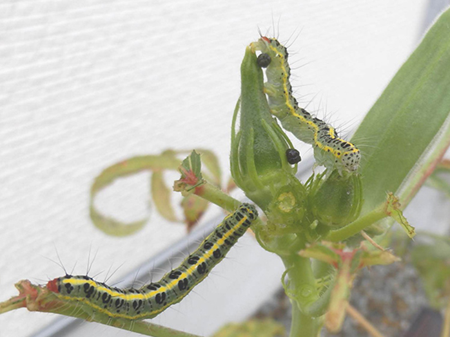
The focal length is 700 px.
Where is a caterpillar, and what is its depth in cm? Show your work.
Pixel: (161, 288)
Edge pixels: (84, 309), (256, 217)
Size in pixels = √((256 - 84)² + (309 - 217)²) = 195 px
Physical size ≈ 3.5 cm
Depth = focal length × physical size / size in pixels = 700 × 3.5 / 195 = 12.6 cm
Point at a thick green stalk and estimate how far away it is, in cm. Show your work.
Pixel: (302, 296)
Edge pixels: (296, 253), (307, 336)
Size in pixels = √((307 - 296)² + (336 - 253)²) = 84 px
Physical size ≈ 1.5 cm
Depth = focal length × physical size / size in pixels = 700 × 1.5 / 84 = 12.5 cm
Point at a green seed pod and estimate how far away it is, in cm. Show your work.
Pixel: (258, 140)
Edge pixels: (247, 47), (265, 209)
Size in pixels = √((265 - 247)² + (209 - 47)²) = 163 px
Physical size ≈ 2.8 cm
Depth = focal length × physical size / size in pixels = 700 × 2.8 / 163 = 12.0 cm
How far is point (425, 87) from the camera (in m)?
0.146
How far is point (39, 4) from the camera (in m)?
0.176
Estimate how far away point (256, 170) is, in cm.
12.2
